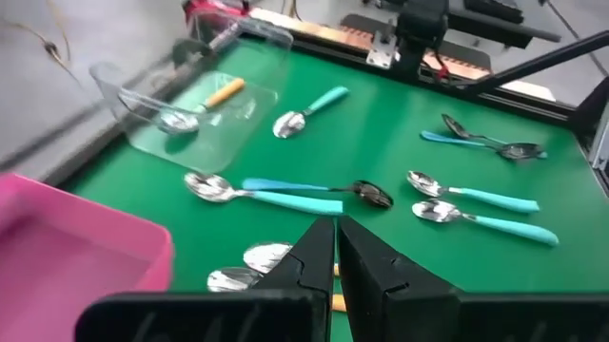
Is point (x=417, y=112) nearer the camera than point (x=151, y=47) is?
yes
Which has the larger distance to the camera, point (x=451, y=148) or point (x=539, y=259)?
point (x=451, y=148)
Depth estimate for point (x=489, y=209), please. I need it in cm.
43.3
Tell me how far into the scene point (x=217, y=136) sits, measured from the camera. I need it in cm.
45.2
Camera-to-point (x=11, y=149) range (cm)?
141.6
Between point (x=151, y=47) and point (x=217, y=136), what's the distance (cm)?
218.6
